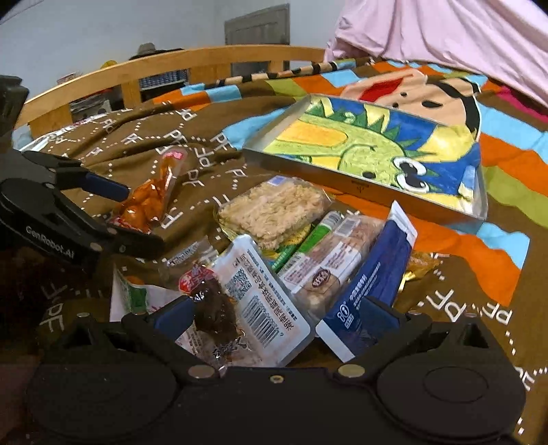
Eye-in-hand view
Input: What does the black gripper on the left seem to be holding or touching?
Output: It seems to be touching an orange packet.
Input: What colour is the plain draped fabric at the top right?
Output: Pale pink
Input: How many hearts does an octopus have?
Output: An octopus has three hearts.
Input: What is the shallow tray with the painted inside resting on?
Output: It is resting on a patterned cloth.
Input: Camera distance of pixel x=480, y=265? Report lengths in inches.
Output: About 7.7in.
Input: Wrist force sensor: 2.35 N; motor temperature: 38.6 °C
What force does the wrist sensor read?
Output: The wrist force sensor reads 2.35 N.
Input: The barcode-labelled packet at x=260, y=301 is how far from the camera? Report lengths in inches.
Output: About 6.3in.
